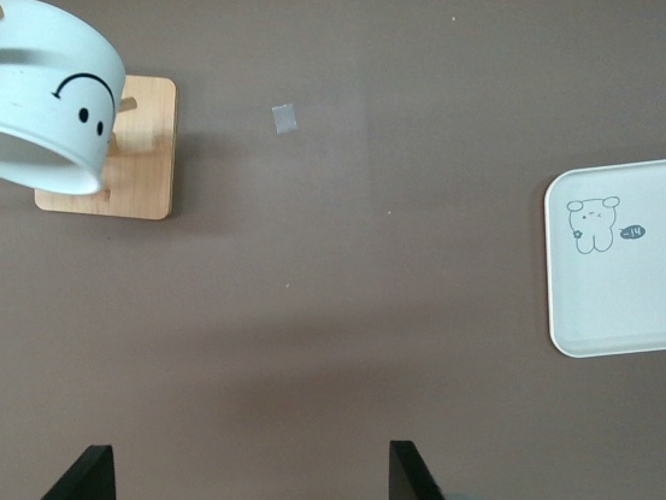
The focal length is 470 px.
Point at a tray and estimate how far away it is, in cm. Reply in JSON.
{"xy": [606, 212], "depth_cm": 53.0}
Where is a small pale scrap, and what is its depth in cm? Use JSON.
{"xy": [284, 116], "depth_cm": 53.2}
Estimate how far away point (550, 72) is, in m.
0.516
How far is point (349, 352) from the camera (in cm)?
56.3
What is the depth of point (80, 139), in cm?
26.8
